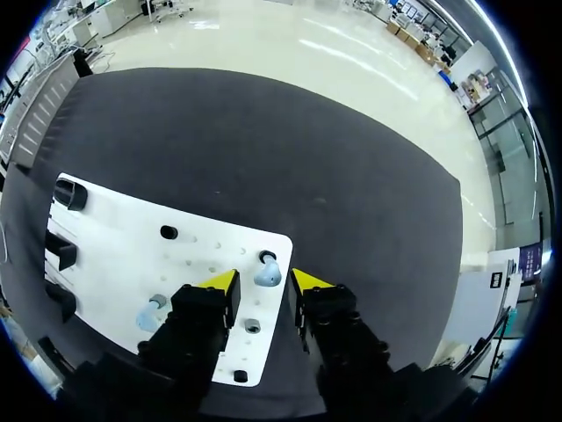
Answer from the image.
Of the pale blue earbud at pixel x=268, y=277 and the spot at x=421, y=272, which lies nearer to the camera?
The pale blue earbud at pixel x=268, y=277
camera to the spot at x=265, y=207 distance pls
Approx. 0.161 m
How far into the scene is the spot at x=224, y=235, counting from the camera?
Approx. 0.143 m
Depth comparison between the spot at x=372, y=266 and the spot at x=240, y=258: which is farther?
The spot at x=372, y=266
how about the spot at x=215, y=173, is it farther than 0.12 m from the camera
Yes
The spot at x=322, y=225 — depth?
Approx. 0.167 m
